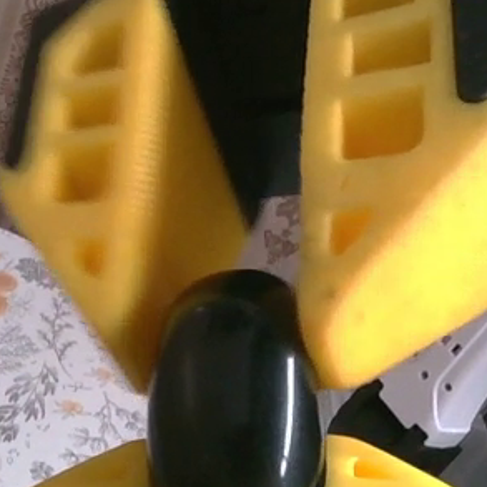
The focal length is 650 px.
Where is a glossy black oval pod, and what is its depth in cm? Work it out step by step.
Pixel: (235, 421)
Endpoints: (148, 456), (323, 456)
Size in the image = 323 - 148 = 175 px
Physical size ≈ 2.0 cm
Depth = focal length * physical size / size in the image = 650 * 2.0 / 175 = 7.4 cm
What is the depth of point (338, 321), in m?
0.07
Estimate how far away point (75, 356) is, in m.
0.60
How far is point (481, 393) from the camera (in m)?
0.45
